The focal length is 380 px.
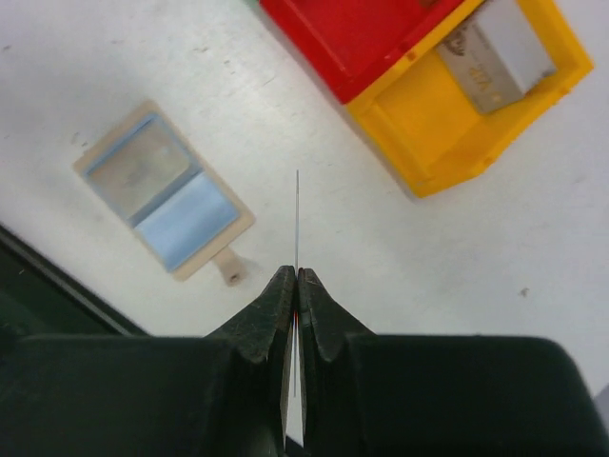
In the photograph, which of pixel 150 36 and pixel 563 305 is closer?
pixel 150 36

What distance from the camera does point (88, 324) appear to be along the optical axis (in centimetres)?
40.3

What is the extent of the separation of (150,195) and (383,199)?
0.796 feet

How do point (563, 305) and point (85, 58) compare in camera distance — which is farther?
point (563, 305)

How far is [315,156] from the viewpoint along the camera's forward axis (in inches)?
15.41

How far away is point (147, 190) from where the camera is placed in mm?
378

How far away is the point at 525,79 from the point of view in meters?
0.348

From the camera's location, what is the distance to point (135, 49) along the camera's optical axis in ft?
1.170

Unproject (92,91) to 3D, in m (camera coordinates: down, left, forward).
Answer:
(-0.131, 0.204, 0.360)

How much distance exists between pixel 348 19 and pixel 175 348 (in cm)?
40.0

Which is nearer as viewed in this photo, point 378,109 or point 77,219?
point 378,109

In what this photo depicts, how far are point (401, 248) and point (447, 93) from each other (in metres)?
0.172

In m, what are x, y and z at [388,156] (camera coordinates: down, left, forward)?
(-0.070, -0.085, 0.371)

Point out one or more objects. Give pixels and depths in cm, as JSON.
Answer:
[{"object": "yellow bin", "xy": [418, 124], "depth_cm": 39.5}, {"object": "card holder", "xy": [164, 197], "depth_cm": 38.0}, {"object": "grey card", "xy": [496, 62], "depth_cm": 34.7}]

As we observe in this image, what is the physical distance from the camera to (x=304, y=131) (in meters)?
0.386

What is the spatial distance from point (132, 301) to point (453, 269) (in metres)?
0.359

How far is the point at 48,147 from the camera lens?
0.366 m

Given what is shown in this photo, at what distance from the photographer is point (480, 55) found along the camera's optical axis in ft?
1.157
